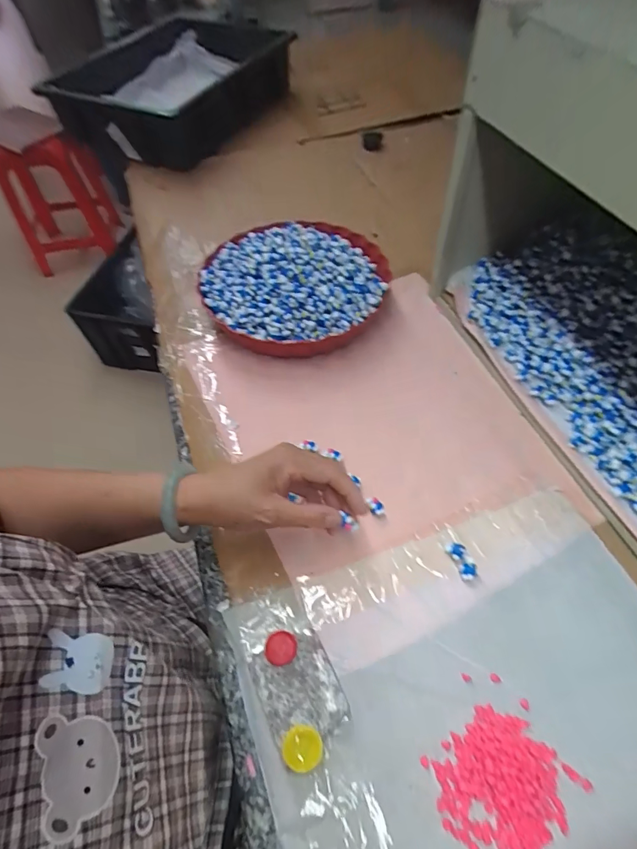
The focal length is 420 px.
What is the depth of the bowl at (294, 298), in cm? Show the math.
Edges: (197, 289), (388, 289)
Real size: about 24.5 cm
Size in pixels = 388 - 197 = 191 px
Distance from the camera = focal length * real size / size in pixels = 420 * 24.5 / 191 = 53.9 cm
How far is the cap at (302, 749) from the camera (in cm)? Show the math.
Edges: (302, 724), (302, 774)
Real size: about 3.7 cm
Size in pixels = 774 - 724 = 50 px
Distance from the camera = focal length * real size / size in pixels = 420 * 3.7 / 50 = 31.1 cm
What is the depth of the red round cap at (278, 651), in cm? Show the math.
Edges: (280, 630), (280, 667)
Real size: about 3.0 cm
Size in pixels = 667 - 630 = 37 px
Distance from the camera = focal length * real size / size in pixels = 420 * 3.0 / 37 = 34.1 cm
